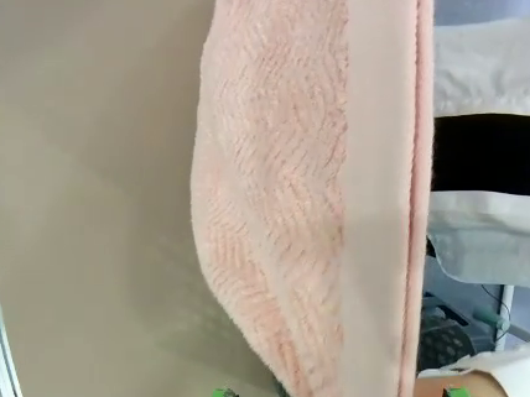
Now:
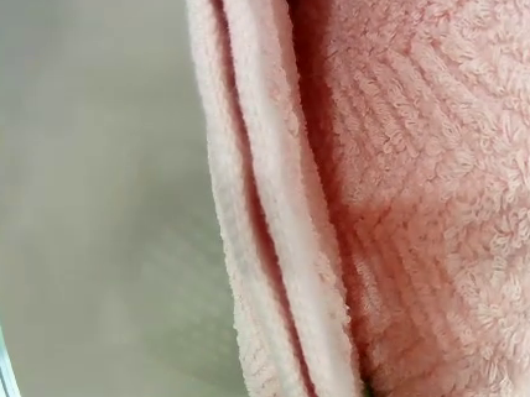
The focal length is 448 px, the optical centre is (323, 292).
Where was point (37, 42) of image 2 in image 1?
[53, 26]
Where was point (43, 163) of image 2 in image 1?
[54, 146]
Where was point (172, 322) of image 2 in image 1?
[175, 305]
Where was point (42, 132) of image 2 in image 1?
[54, 115]
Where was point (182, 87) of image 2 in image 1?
[193, 78]
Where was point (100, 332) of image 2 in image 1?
[103, 314]
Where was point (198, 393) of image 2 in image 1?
[197, 377]
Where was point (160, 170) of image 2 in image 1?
[169, 156]
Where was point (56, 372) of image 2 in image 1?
[56, 356]
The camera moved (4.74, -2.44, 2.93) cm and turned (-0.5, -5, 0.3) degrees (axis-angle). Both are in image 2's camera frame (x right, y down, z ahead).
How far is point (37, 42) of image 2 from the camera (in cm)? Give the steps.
Match in image 1: (53, 26)
Lens distortion: too large to triangulate
Estimated depth: about 38.8 cm
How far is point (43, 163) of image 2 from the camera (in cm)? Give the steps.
Match in image 1: (54, 146)
Lens distortion: too large to triangulate
Estimated depth: about 43.6 cm
